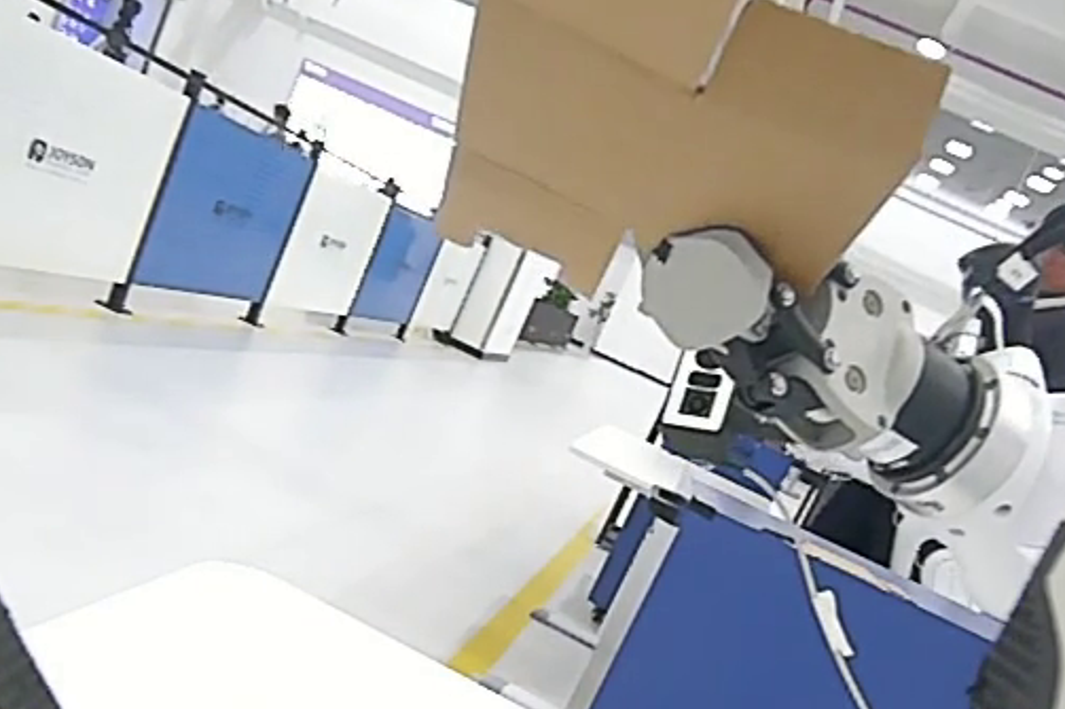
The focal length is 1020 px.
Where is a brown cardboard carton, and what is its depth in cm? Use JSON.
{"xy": [636, 96], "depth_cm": 34.1}
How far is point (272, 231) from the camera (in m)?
5.19
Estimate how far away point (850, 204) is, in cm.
34.1
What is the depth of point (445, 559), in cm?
334.6
